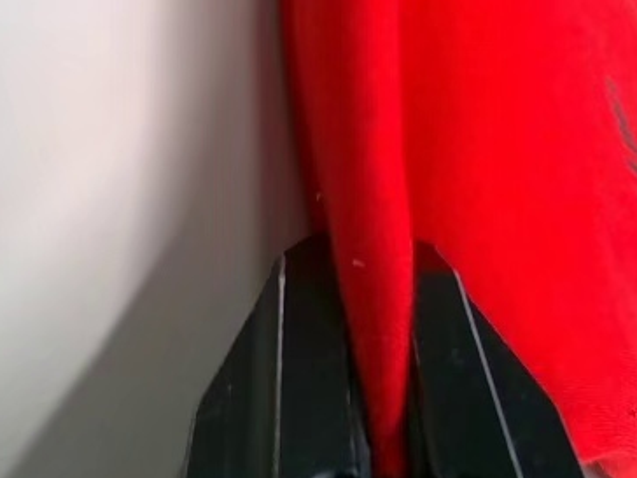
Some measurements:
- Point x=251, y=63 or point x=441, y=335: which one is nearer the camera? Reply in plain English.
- That would be point x=441, y=335.
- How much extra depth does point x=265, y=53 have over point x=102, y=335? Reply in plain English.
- Around 27 mm, I think.
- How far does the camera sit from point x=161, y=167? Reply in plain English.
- 85 mm.
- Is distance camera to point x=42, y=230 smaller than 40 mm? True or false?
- false
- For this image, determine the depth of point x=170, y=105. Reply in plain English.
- About 89 mm from the camera.
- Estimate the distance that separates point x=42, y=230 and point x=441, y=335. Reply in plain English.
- About 44 mm.
